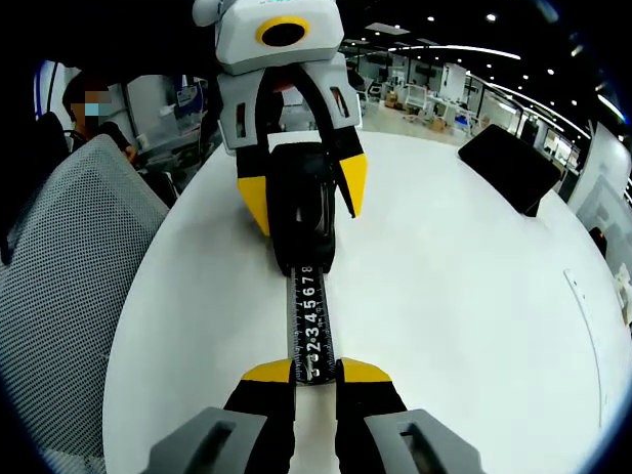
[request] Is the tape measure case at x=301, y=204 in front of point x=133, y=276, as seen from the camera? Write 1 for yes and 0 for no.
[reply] 1
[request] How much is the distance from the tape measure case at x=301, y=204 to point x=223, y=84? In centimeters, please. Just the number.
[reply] 10.7
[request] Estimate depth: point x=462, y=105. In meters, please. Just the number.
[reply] 3.247
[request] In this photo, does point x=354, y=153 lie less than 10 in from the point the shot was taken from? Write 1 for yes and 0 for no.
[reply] 1
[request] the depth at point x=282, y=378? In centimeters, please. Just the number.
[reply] 7.8
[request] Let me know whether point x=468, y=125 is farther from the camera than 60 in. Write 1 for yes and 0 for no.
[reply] 1
